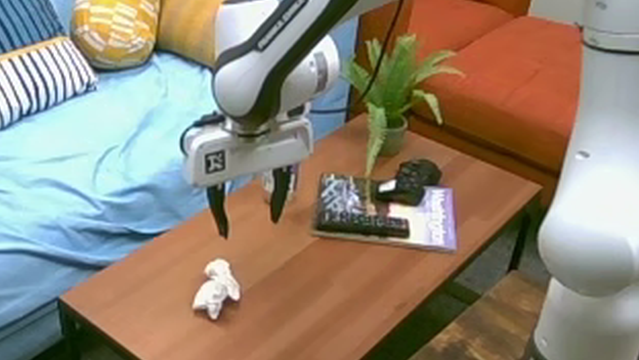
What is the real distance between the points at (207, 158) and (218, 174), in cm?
3.2
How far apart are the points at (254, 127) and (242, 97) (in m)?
0.048
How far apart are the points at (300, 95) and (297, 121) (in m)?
0.162
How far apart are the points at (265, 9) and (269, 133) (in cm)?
18.7
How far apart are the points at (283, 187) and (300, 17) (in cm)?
37.9
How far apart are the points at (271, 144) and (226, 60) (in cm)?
23.0
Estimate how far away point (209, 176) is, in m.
1.141
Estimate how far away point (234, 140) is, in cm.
113.5
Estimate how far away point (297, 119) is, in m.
1.161
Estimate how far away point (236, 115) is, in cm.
97.6
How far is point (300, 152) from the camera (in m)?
1.197
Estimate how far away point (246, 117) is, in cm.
97.1
